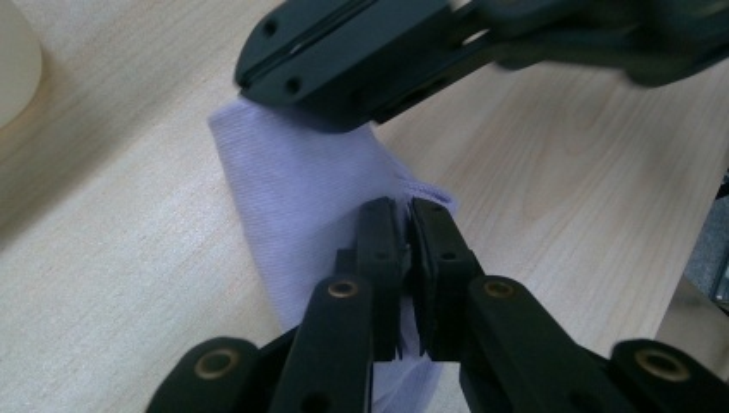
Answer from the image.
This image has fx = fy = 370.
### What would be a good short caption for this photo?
Black robot grippers handle a folded lilac cloth on a table.

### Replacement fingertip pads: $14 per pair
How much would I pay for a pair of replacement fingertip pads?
$14

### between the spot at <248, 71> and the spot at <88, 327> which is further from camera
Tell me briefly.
That would be the spot at <88, 327>.

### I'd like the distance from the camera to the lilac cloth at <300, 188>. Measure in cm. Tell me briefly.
Maybe 9.1 cm.

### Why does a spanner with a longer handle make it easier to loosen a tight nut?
A longer handle gives more leverage, so the same push produces more turning force.

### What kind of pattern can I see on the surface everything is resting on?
It has a pale wood-grain pattern with fine streaks.

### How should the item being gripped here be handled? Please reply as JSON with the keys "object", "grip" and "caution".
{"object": "lilac cloth", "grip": "pinch a fold gently between the fingertips", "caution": "lift slowly so it does not snag or slip"}

